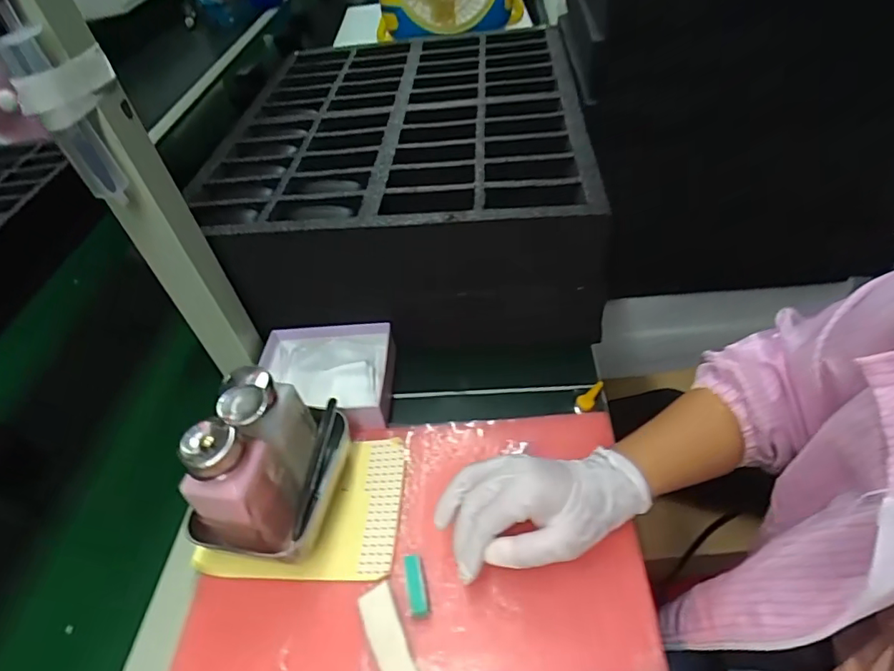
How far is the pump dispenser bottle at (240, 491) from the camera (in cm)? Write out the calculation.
Opposite edges: (232, 427), (232, 547)
True size ≈ 8.9 cm
Apparent size = 547 - 427 = 120 px
Focal length ≈ 520 px
Depth = focal length * true size / apparent size = 520 * 8.9 / 120 = 38.6 cm
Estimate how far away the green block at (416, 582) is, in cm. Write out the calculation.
Opposite edges: (410, 554), (421, 618)
True size ≈ 4.9 cm
Apparent size = sqrt((421 - 410)^2 + (618 - 554)^2) = 65 px
Depth = focal length * true size / apparent size = 520 * 4.9 / 65 = 39.2 cm
